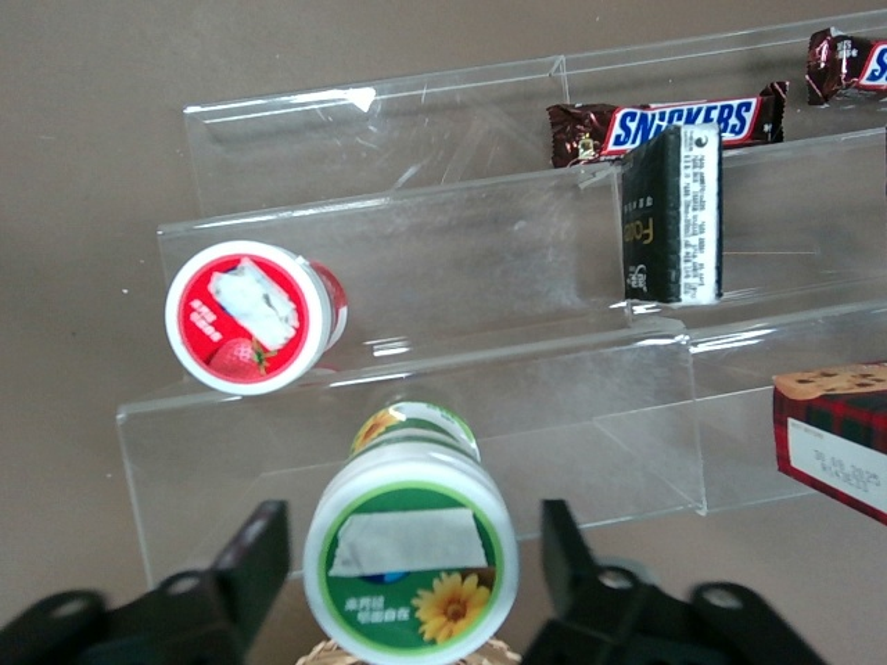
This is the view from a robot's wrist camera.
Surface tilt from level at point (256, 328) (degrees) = 2
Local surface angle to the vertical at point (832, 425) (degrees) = 0
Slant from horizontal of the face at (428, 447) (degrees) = 89
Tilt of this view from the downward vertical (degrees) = 5
